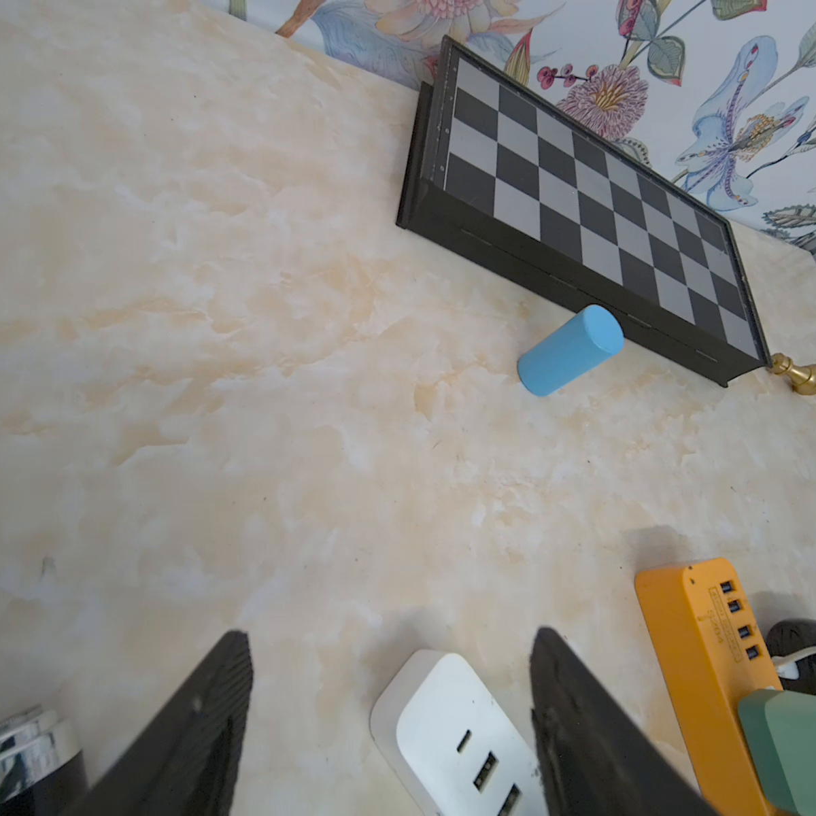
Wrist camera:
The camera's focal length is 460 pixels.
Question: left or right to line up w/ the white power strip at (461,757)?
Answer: right

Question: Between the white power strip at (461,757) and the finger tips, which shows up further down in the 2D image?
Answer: the white power strip at (461,757)

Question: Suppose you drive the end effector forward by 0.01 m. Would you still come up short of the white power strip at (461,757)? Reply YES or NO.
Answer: YES

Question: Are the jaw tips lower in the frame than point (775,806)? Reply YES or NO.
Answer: NO

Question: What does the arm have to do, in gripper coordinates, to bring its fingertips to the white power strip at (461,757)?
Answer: right: 0.025 m, down: 0.100 m and forward: 0.033 m

